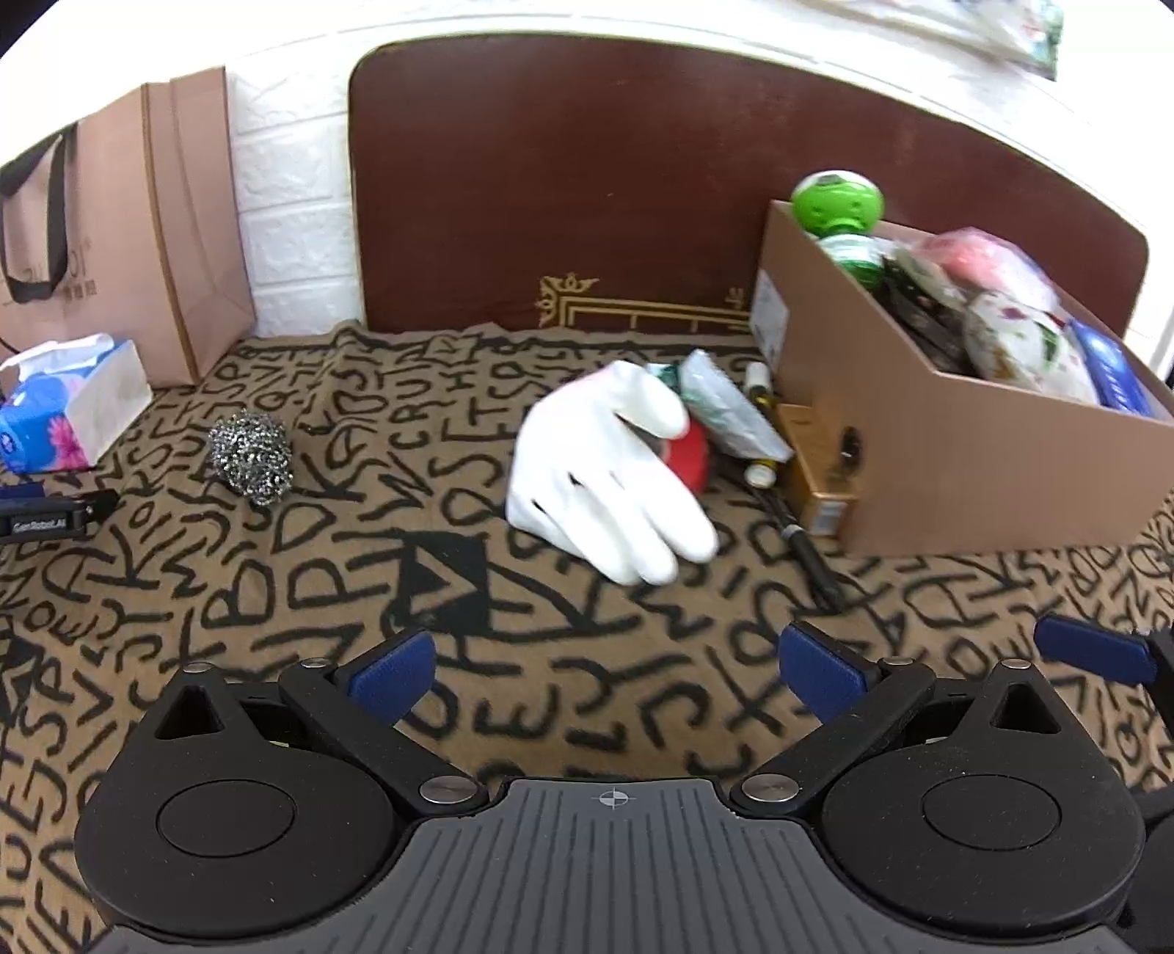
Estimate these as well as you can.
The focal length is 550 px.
- Would a 12 centimetres slot accommodate the white glove widthwise?
- yes
- Tell me which of the brown cardboard box near (946, 448) and the gold box near (819, 471) sits nearer to the lens.
- the brown cardboard box
- Camera distance of the steel wool ball in cm?
- around 24.4 centimetres
- How far does the gold box near (819, 471) sit from the brown cardboard box near (946, 448) in cm?
- around 7.4 centimetres
